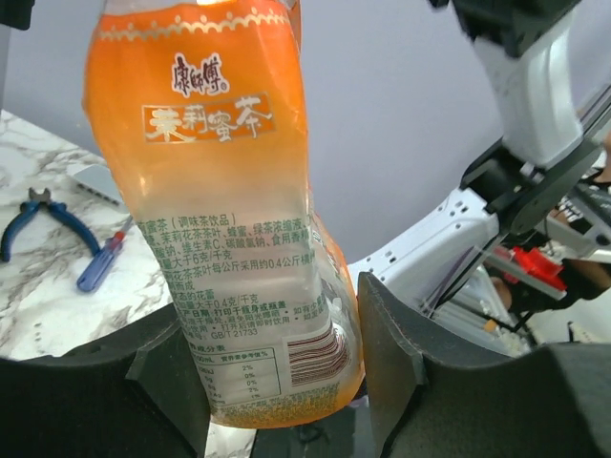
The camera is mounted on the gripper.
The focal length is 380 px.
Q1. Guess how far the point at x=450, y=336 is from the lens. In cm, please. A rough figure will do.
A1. Roughly 8 cm

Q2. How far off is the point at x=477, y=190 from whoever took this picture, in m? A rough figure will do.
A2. Roughly 0.45 m

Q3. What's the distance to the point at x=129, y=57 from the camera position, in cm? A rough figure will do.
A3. Roughly 7 cm

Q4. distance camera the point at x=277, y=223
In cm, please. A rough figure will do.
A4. Roughly 8 cm

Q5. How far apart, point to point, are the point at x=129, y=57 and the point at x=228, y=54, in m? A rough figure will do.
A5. Roughly 0.02 m

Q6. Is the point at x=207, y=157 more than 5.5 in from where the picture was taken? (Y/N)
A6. N

